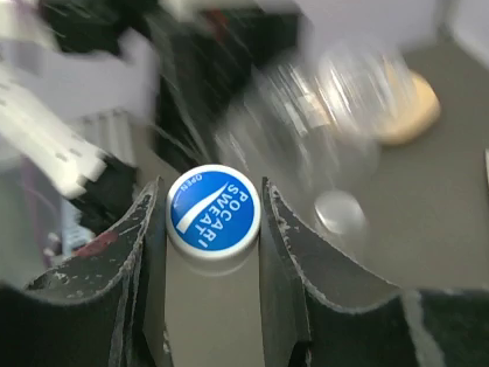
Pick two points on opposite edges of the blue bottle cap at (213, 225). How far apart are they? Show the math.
Physical size ≈ 2.9 cm
Edges: (213, 165), (213, 268)
Size in the image = 268 - 165 = 103 px
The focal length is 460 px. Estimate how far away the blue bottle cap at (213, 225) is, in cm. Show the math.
Depth = focal length · physical size / size in the image = 460 · 2.9 / 103 = 13.0 cm
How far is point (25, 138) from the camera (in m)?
0.565
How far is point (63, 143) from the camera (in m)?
0.582
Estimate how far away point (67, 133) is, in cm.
59.1
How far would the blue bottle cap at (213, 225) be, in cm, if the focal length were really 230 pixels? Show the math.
Depth = focal length · physical size / size in the image = 230 · 2.9 / 103 = 6.5 cm
